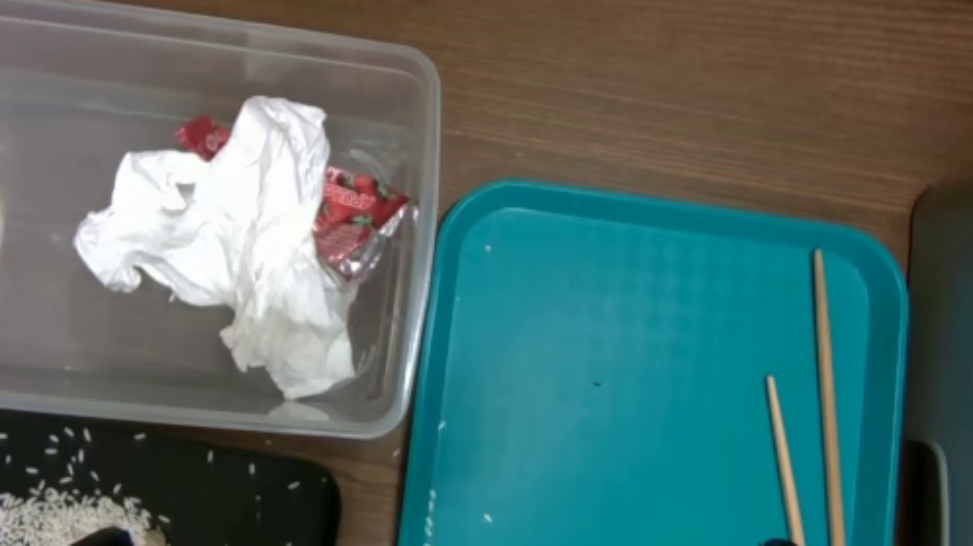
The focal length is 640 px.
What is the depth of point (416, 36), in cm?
40.6
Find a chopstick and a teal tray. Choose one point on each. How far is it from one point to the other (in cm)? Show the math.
Chopstick: pixel (772, 390), depth ≈ 40.4 cm
Teal tray: pixel (621, 310), depth ≈ 40.3 cm
Difference across the image ≈ 11.0 cm
Depth difference = 40.4 − 40.3 = 0.1 cm
Straight-line distance = √(difference across the image² + depth difference²) = √(11.0² + 0.1²) = 11.0 cm
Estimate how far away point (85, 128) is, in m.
0.386
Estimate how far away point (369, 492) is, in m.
0.386
